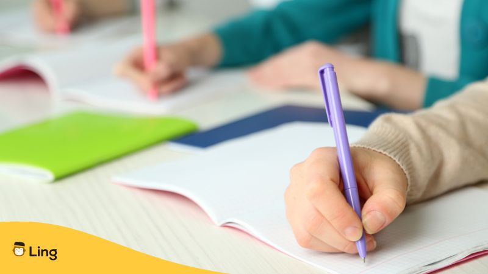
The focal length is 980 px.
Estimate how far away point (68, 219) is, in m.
0.79
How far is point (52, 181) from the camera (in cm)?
87.4
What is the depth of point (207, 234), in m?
0.76
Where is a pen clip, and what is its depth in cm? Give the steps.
Position in the image: (325, 94)
Edges: (320, 67), (330, 126)
Apparent size = √((330 − 320)² + (126 − 67)²) = 60 px
Real size ≈ 4.1 cm
Distance = focal length × real size ÷ apparent size = 980 × 4.1 ÷ 60 = 67.0 cm
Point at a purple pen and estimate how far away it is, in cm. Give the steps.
Position in the image: (340, 142)
Edges: (326, 64), (364, 259)
Apparent size = √((364 − 326)² + (259 − 64)²) = 199 px
Real size ≈ 14.0 cm
Distance = focal length × real size ÷ apparent size = 980 × 14.0 ÷ 199 = 68.9 cm
